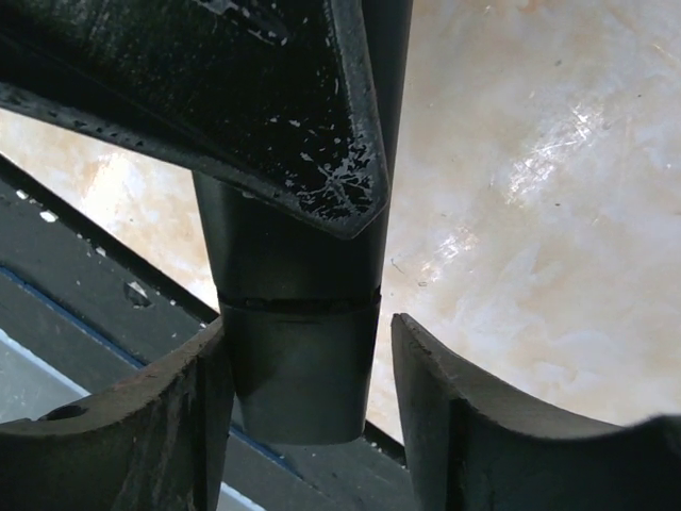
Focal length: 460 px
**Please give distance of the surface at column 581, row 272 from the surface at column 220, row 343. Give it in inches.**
6.2

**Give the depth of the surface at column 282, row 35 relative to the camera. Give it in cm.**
6.1

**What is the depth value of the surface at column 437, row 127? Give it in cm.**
18.4

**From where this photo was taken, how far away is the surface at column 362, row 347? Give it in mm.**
119

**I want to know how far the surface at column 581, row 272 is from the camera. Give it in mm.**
198

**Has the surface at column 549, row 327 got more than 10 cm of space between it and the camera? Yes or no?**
Yes.

